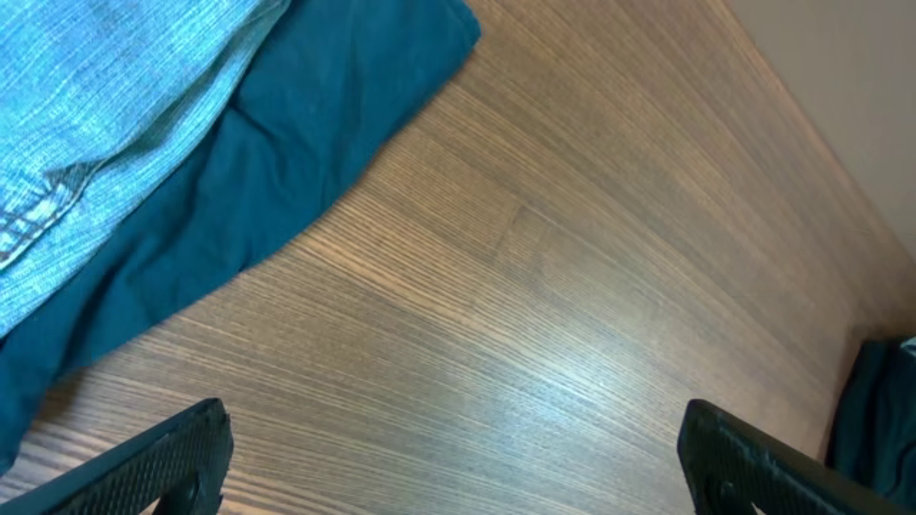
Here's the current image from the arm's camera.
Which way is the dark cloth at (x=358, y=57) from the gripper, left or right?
To reach the dark cloth at (x=358, y=57), the hand has to go left.

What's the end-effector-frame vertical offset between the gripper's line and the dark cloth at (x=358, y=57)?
The gripper's vertical error to the dark cloth at (x=358, y=57), expressed in its own frame, is 60 millimetres up.

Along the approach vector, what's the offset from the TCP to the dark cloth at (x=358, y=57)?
In the pointing direction, the distance still to close between the jaws and the dark cloth at (x=358, y=57) is 199 millimetres.

